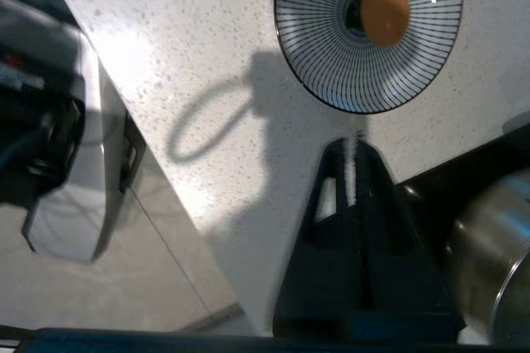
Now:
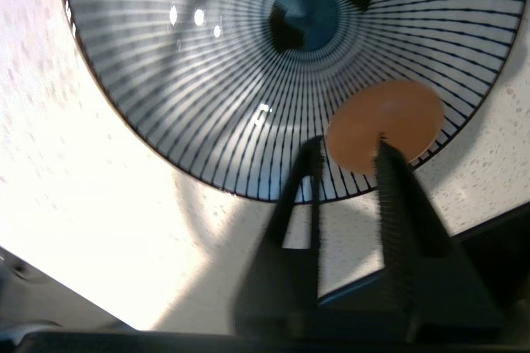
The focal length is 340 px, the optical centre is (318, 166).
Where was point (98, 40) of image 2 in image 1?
out of view
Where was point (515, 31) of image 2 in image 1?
[455, 32]
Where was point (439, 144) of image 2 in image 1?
[421, 88]
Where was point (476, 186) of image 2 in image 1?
[432, 136]
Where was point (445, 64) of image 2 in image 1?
[423, 48]
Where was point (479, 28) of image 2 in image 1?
[439, 30]
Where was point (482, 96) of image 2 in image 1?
[441, 64]
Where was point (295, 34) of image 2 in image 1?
[355, 19]
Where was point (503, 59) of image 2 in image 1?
[451, 45]
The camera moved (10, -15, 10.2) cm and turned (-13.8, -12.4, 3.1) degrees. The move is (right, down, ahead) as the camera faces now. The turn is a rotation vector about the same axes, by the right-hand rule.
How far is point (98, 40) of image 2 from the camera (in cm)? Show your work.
In image 1: out of view, so can't triangulate
Estimated depth ≈ 13.1 cm
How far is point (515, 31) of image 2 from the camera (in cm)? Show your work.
In image 1: (455, 32)
Lens distortion: small
Corrected for the turn = (455, 32) rotated by (13.8, 12.4, -3.1) degrees = (569, -115)
Disparity in y = -115 - 31 = -146 px
Pixels from centre = -115 - 166 = -281 px
Depth = (focal length * move down - pixels from centre * move ahead) / disparity = (340 * (-15) - (-281) * 10.2) / (-146) = (-5100 - (-2866.2)) / (-146) = -2233.8 / (-146) = 15.3 cm
